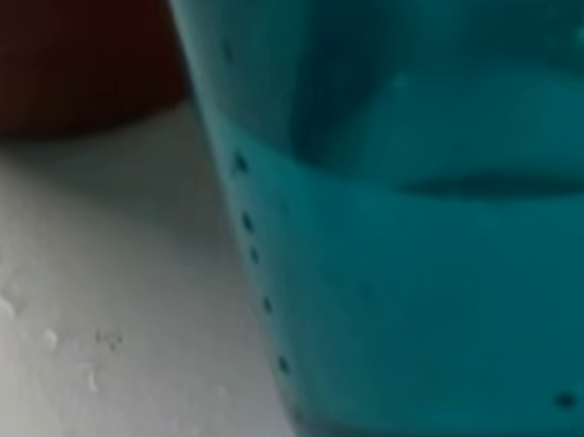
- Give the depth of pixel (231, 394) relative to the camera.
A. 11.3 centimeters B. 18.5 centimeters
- B
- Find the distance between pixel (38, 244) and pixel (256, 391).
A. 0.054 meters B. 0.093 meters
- A
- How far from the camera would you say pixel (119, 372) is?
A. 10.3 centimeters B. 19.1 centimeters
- B
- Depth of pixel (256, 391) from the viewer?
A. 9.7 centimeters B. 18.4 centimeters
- B
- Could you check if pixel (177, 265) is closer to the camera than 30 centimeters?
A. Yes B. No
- A
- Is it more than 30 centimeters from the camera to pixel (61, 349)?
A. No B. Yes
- A
